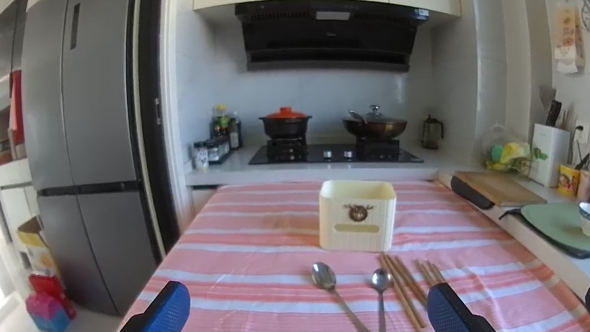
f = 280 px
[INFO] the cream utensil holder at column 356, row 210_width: 16 cm
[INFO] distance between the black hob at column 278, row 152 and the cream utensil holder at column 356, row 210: 78 cm
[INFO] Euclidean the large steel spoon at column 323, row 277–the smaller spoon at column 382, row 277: 11 cm
